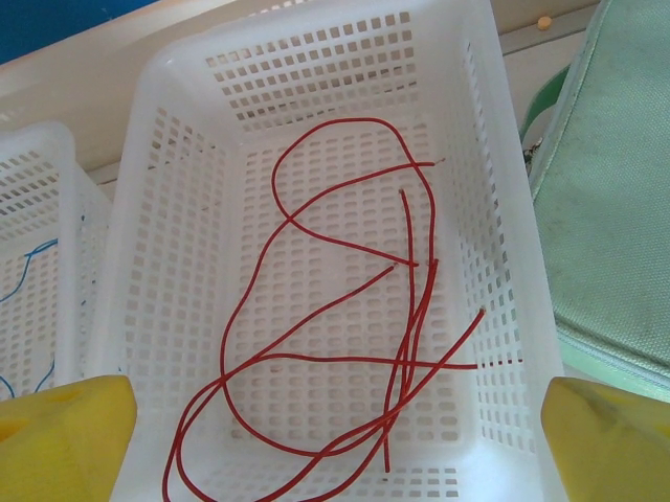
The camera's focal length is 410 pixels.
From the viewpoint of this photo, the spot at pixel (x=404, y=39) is 309 mm away.
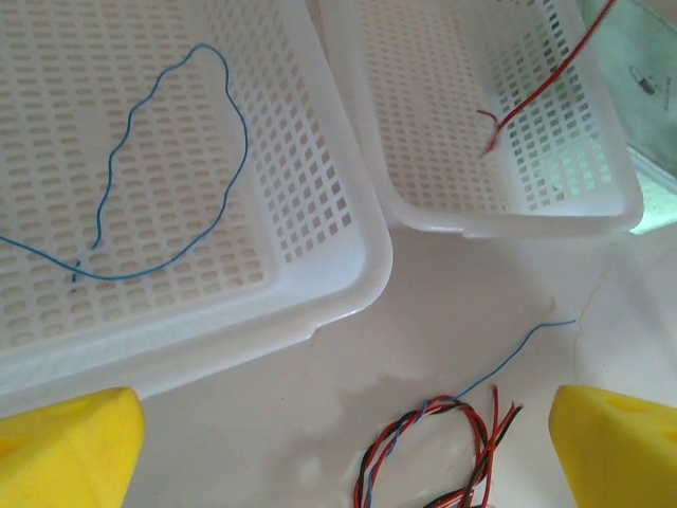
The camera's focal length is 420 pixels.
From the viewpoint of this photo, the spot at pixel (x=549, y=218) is 298 mm away.
